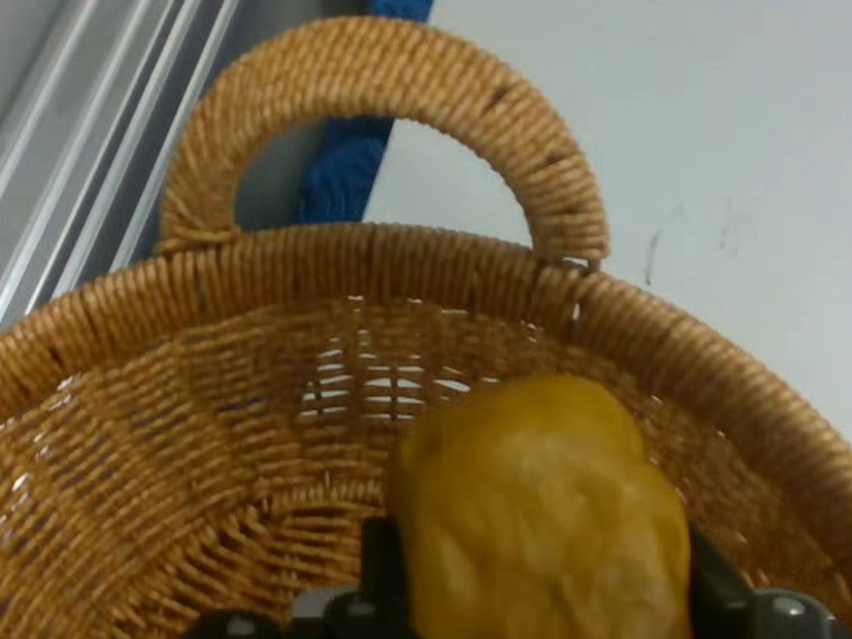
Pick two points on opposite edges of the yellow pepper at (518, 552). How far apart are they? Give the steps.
Physical size ~ 4.2 cm
Edge pixels: (405, 556), (689, 547)
Apparent size = sqrt((689 - 405)**2 + (556 - 547)**2) = 284 px
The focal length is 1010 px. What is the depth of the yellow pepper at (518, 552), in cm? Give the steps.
Distance = focal length * physical size / apparent size = 1010 * 4.2 / 284 = 14.9 cm
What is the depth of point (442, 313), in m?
0.258
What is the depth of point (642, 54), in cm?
38.5
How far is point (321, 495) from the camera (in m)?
0.298
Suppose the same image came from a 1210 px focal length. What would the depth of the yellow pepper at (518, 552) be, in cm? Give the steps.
Distance = focal length * physical size / apparent size = 1210 * 4.2 / 284 = 17.9 cm
